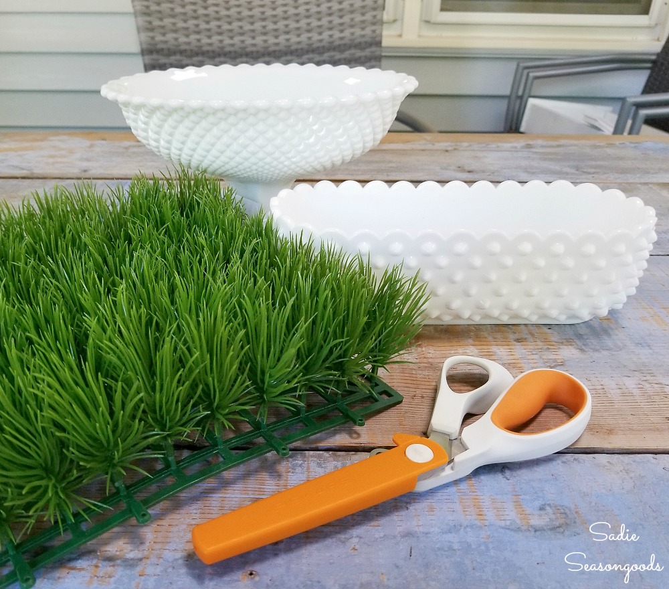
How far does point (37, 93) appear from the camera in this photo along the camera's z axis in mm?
1630

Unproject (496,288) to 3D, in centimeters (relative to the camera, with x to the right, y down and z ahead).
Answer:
(12, 0, 40)

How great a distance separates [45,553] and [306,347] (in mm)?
152

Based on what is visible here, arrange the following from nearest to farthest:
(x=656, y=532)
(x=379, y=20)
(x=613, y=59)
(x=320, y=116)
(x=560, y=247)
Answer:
(x=656, y=532) < (x=560, y=247) < (x=320, y=116) < (x=379, y=20) < (x=613, y=59)

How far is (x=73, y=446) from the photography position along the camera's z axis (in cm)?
24

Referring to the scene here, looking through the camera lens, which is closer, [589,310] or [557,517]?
[557,517]

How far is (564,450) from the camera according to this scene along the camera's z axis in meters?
0.31

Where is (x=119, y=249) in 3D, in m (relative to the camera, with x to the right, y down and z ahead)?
(-0.14, -0.03, 0.37)

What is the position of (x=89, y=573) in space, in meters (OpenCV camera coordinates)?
(-0.11, 0.12, 0.24)

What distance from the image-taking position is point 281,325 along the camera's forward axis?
0.29 m

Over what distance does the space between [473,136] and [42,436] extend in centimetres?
87

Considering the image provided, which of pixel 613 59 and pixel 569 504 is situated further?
pixel 613 59

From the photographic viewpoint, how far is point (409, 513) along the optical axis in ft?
0.90

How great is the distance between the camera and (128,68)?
1.60 meters

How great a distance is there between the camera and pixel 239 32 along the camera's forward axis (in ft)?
3.74

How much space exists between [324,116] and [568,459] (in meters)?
0.32

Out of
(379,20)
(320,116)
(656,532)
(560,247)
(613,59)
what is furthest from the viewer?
(613,59)

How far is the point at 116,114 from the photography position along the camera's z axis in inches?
66.5

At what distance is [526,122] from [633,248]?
4.52 feet

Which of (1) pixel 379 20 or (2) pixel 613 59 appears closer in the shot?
(1) pixel 379 20

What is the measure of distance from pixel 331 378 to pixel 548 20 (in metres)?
1.66

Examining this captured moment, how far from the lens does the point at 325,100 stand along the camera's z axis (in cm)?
45

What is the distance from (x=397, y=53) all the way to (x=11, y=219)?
1.40 m
